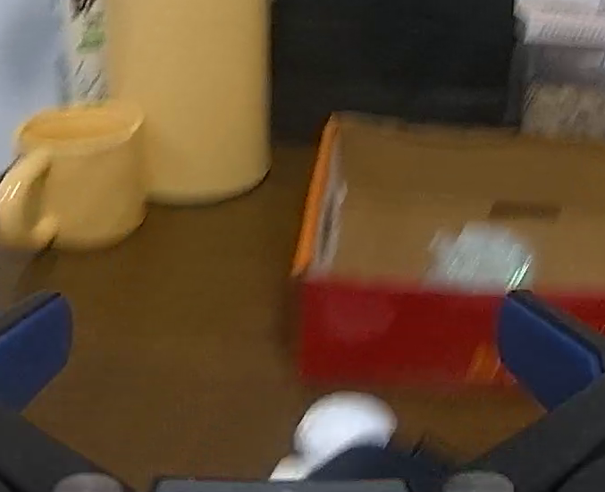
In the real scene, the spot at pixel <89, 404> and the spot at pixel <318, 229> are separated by 15.8 centimeters, point to point.
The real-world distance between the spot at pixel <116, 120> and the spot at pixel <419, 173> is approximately 24.1 centimeters.
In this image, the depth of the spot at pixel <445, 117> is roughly 63.8 centimeters.
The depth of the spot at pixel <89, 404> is 32.9 centimeters.
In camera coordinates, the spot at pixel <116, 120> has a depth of 49.6 centimeters.
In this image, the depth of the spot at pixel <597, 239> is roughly 49.4 centimeters.
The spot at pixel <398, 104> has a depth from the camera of 63.8 centimeters.
